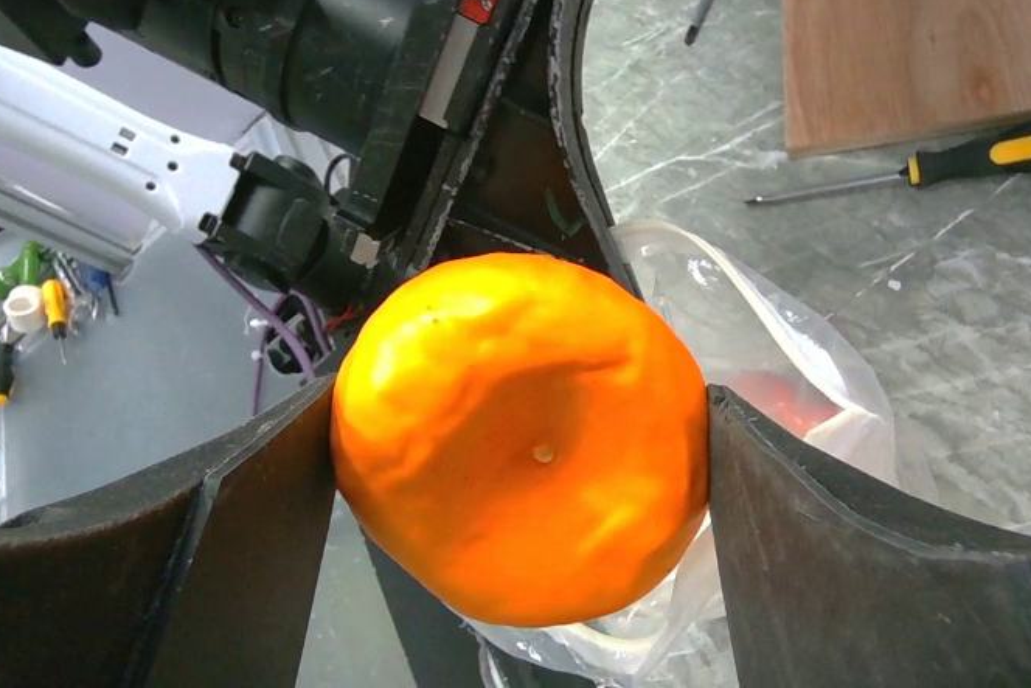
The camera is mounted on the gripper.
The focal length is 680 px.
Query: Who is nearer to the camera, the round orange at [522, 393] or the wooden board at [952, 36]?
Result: the round orange
